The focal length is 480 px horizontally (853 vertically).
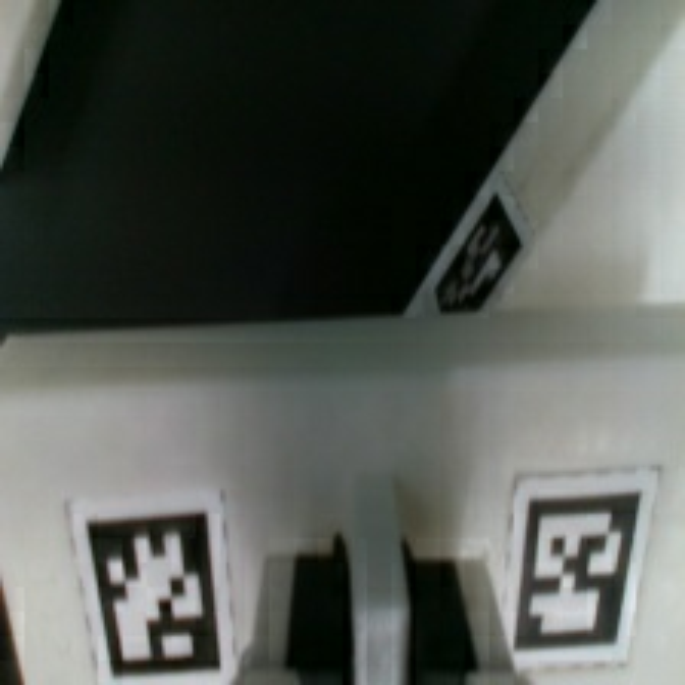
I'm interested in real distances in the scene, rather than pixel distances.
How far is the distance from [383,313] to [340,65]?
0.038 metres

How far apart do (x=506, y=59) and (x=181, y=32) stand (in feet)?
0.251

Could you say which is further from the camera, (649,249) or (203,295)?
(203,295)

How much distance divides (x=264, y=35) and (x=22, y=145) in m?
0.063

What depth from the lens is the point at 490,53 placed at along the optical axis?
11.5 cm

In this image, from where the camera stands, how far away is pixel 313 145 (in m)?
0.120

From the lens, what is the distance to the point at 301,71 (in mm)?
116

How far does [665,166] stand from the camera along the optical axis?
0.306ft

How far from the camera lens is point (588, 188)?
0.309ft

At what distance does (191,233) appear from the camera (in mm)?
126

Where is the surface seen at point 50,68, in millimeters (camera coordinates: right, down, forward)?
(-71, -36, 115)

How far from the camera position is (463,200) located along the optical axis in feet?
0.406

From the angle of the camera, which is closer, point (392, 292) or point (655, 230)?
point (655, 230)

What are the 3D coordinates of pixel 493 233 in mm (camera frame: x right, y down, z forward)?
(34, -13, 111)

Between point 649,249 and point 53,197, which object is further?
point 53,197

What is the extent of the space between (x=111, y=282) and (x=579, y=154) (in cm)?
11.5

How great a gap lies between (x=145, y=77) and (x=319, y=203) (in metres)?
0.045

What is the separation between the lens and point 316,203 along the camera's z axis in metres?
0.124

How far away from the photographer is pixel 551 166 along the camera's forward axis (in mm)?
102

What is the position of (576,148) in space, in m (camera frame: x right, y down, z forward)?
(0.046, -0.021, 0.098)
